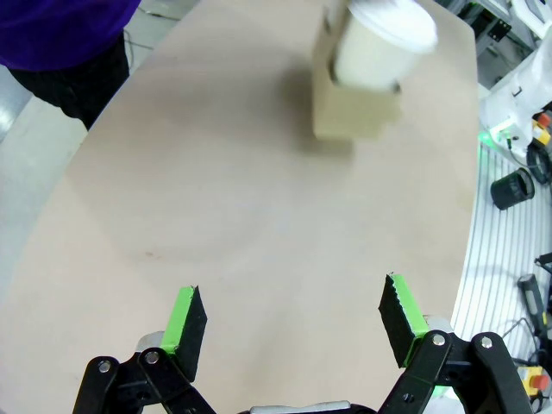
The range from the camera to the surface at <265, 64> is 47 centimetres.
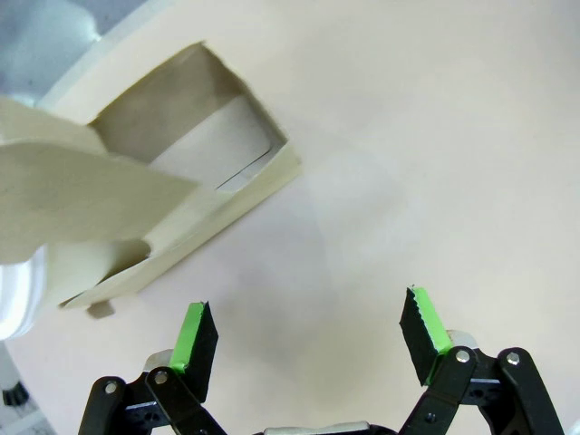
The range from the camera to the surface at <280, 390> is 24 centimetres.
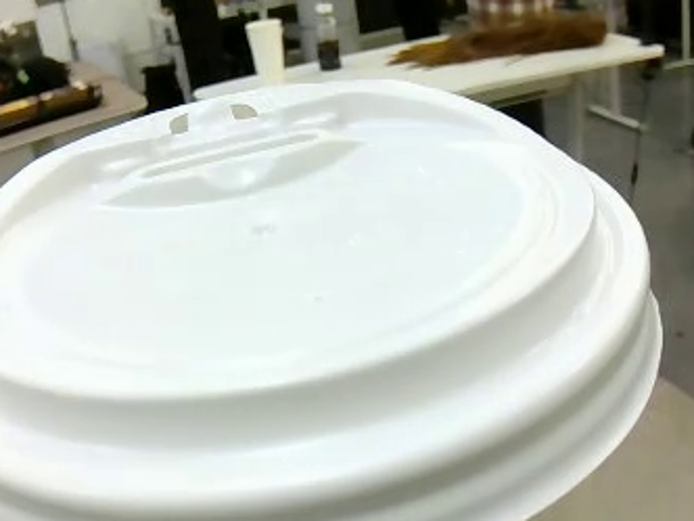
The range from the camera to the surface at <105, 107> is 203 centimetres.
